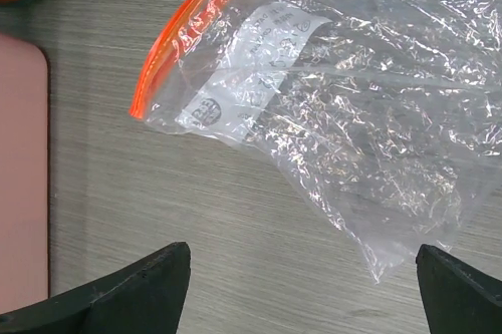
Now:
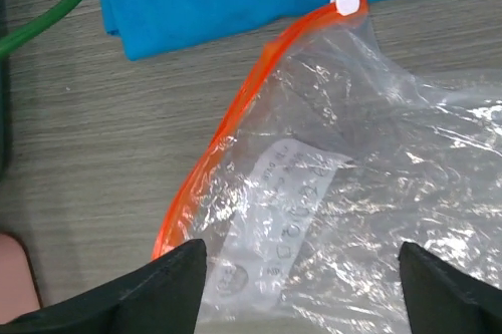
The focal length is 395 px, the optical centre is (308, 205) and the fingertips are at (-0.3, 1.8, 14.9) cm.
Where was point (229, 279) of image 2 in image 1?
[204, 110]
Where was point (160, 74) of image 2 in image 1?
out of view
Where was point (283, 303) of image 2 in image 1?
[247, 144]
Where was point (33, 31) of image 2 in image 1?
out of view
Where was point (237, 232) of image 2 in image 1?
[222, 71]
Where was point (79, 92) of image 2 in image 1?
out of view
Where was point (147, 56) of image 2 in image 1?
out of view
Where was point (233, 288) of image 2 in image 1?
[205, 120]
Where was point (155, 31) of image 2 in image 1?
out of view
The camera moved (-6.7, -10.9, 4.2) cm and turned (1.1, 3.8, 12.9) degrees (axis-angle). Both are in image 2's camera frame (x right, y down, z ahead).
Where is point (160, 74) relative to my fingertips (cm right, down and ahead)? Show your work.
In image 1: out of view, so can't triangulate
Depth ≈ 29.1 cm
Right of the camera ≈ -11.1 cm
Down from the camera ≈ -9.7 cm
From the fingertips = (right, down, depth) − fingertips = (-11.1, -9.7, 29.1) − (-0.3, 1.8, 14.9) = (-10.8, -11.5, 14.2) cm
Between the fingers? no
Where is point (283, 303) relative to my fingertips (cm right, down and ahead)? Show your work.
In image 1: (247, 144)
Lens distortion: small
Without the rotation = (247, 144) rotated by (-1.1, -3.8, -12.9) degrees = (209, 169)
Shift in y = 169 − 303 = -134 px
Pixels from centre = 169 − 205 = -36 px
Depth = (focal length × move down − pixels from centre × move ahead) ÷ shift = (395 × (-10.9) − (-36) × 4.2) ÷ (-134) = (-4305.5 − (-151.2)) ÷ (-134) = -4154.3 ÷ (-134) = 31.0 cm
Right of the camera = (x − centre x) × depth ÷ focal length = (283 − 308) × 31.0 ÷ 395 = -2.0 cm
Down from the camera = (y − centre y) × depth ÷ focal length = (303 − 205) × 31.0 ÷ 395 = 7.7 cm
From the fingertips = (right, down, depth) − fingertips = (-2.0, 7.7, 31.0) − (-0.3, 1.8, 14.9) = (-1.7, 5.9, 16.1) cm
Between the fingers? no
